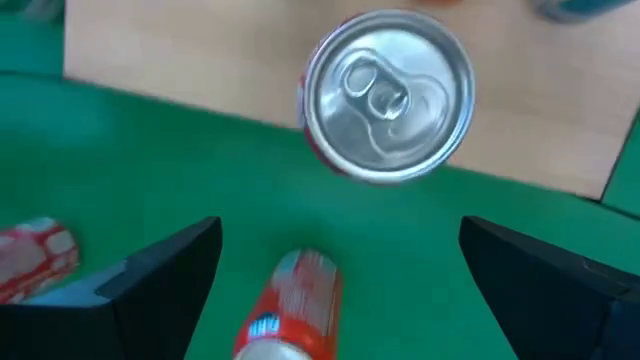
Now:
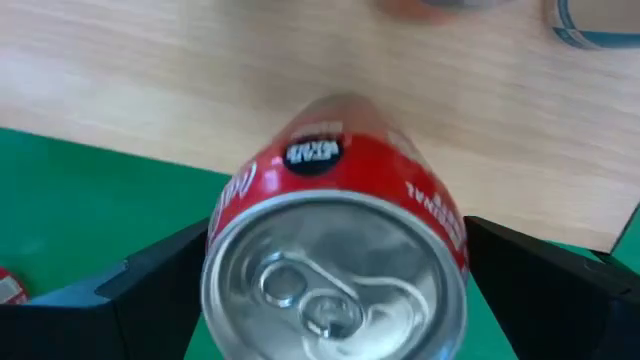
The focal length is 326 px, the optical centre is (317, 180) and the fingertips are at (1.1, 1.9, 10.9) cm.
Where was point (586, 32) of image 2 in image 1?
[560, 0]
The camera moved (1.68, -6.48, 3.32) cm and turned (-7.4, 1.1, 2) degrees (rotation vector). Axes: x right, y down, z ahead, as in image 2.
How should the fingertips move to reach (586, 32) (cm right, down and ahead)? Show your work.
Match in image 1: (560, 0)
Lens distortion: small
With the camera's turn undone = (560, 0) rotated by (7.4, -1.1, -2) degrees = (563, -66)
Disparity in y = -66 − 32 = -98 px
Pixels from centre = -66 − 180 = -246 px
Depth = (focal length × move down − pixels from centre × move ahead) ÷ disparity = (326 × (-6.48) − (-246) × 3.32) ÷ (-98) = (-2112.48 − (-816.72)) ÷ (-98) = -1295.76 ÷ (-98) = 13.2 cm
Right of the camera ≈ 11.1 cm
Down from the camera ≈ -6.1 cm
From the fingertips = (right, down, depth) − fingertips = (11.1, -6.1, 13.2) − (1.1, 1.9, 10.9) = (10.0, -8.0, 2.3) cm
Between the fingers? no
